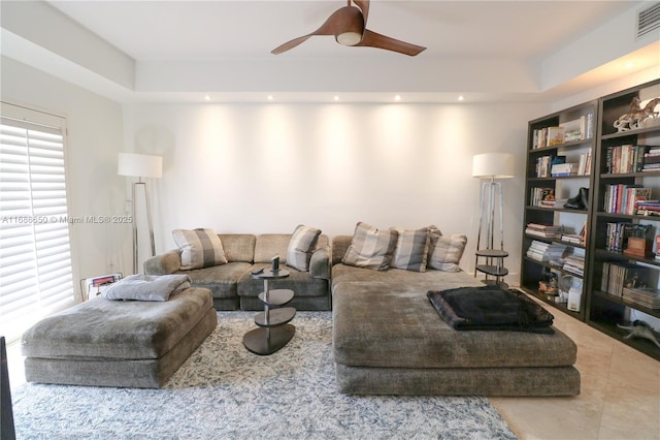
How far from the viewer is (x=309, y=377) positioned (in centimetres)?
205

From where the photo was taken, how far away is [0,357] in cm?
94

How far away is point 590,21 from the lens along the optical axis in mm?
2574

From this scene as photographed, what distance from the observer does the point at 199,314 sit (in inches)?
94.4

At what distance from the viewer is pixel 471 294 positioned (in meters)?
2.18

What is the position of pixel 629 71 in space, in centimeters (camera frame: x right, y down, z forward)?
(279, -138, 277)

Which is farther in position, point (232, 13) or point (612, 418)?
point (232, 13)

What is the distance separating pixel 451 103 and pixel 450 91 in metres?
0.47

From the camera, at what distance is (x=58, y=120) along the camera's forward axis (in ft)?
9.68

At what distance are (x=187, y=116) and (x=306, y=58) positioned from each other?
68.6 inches

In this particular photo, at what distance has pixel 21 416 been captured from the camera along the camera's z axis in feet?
5.54

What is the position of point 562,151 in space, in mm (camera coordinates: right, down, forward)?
(2741, -808, 3508)

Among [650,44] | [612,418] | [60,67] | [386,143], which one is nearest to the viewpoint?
[612,418]

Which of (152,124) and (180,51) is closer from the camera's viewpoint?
(180,51)

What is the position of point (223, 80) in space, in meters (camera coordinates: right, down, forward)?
(-1.22, -1.60, 3.41)

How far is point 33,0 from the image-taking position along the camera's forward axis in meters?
2.27

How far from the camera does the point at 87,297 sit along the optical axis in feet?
10.5

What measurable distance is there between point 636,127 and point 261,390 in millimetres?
3635

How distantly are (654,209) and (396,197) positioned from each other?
232cm

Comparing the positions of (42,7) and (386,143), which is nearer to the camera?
(42,7)

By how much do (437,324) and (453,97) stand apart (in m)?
2.81

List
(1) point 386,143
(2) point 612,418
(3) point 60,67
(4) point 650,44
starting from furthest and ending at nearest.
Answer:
1. (1) point 386,143
2. (3) point 60,67
3. (4) point 650,44
4. (2) point 612,418

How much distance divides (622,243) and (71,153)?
17.8 feet
